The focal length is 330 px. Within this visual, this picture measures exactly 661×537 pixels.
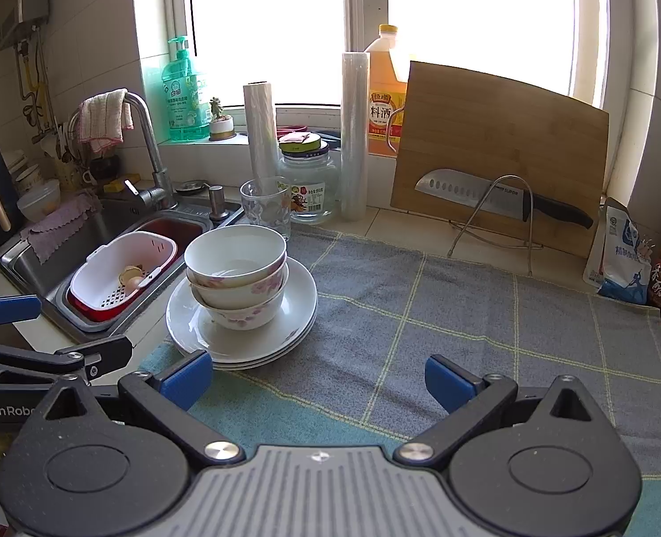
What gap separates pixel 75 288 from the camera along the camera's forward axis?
1.566 feet

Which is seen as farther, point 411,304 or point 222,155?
point 222,155

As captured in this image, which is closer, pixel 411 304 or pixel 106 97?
pixel 411 304

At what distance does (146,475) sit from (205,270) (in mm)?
332

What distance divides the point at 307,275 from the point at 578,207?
0.433 metres

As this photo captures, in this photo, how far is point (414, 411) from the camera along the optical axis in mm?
306

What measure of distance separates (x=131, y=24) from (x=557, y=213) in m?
1.013

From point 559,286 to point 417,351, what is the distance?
0.971ft

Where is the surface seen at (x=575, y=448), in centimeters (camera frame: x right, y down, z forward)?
(4.7, 3.3, 4.2)

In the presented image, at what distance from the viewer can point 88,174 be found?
817 millimetres

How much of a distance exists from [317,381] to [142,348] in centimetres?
23.4

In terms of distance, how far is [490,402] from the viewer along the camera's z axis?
74 mm

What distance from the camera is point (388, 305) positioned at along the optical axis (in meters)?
0.428

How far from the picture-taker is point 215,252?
0.364 m

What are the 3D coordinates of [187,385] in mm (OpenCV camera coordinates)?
(-51, 42, 105)

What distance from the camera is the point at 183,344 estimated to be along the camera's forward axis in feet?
1.082

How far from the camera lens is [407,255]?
50.7 cm

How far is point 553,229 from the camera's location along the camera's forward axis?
1.442ft

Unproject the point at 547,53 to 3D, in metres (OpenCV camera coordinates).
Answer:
(0.455, -0.451, 0.464)

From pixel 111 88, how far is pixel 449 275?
3.170ft

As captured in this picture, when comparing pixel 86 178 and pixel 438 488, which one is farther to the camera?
pixel 86 178

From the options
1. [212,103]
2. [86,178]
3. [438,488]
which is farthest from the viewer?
[86,178]

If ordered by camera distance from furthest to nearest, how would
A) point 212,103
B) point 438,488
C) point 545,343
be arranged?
point 212,103 > point 545,343 > point 438,488
